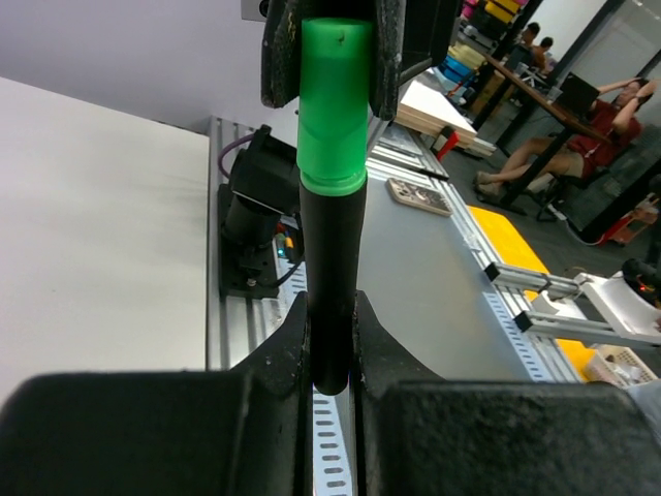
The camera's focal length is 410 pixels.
Prompt: Give the depth of point (273, 123) relative to the camera.
Response: 77.3cm

Prompt: Compute the depth of point (371, 181) in camera coordinates.
Response: 82.8cm

Prompt: How far off is point (531, 171) from whoever took this picture?
Response: 364.1cm

